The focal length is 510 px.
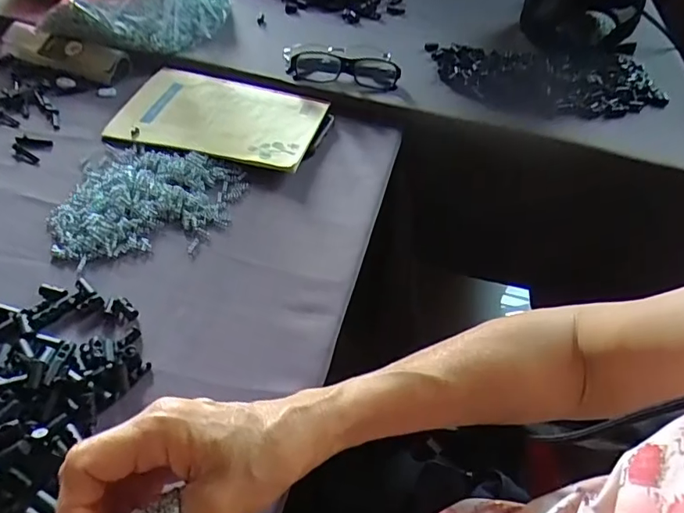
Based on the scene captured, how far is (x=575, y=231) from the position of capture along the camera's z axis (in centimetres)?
61.6

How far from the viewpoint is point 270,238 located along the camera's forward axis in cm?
44.8

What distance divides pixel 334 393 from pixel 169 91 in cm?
43.5

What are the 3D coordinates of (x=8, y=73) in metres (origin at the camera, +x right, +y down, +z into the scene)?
(-0.390, -0.214, 0.595)

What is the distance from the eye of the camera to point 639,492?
0.694ft

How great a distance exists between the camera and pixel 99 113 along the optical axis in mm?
561

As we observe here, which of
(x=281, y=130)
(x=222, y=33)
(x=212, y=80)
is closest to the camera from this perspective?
(x=281, y=130)

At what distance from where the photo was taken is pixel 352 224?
0.473 m

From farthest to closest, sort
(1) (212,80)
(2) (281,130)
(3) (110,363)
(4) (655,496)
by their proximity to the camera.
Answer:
(1) (212,80), (2) (281,130), (3) (110,363), (4) (655,496)

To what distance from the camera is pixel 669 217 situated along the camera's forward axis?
0.602 meters

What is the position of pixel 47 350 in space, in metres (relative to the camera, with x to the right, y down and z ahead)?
(-0.194, 0.062, 0.334)

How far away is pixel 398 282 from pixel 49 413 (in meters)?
0.500

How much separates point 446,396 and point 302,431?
0.321ft

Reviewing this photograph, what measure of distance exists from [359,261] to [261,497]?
231 millimetres

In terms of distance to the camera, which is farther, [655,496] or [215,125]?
[215,125]

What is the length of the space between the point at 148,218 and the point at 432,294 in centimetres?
44.9

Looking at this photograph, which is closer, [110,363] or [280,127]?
[110,363]

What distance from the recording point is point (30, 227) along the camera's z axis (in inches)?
16.87

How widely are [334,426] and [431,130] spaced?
15.60 inches

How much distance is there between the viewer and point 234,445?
0.232 m

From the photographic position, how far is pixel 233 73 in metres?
0.611

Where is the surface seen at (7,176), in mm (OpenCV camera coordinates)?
(-312, -75, 473)

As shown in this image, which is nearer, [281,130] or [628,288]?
[281,130]
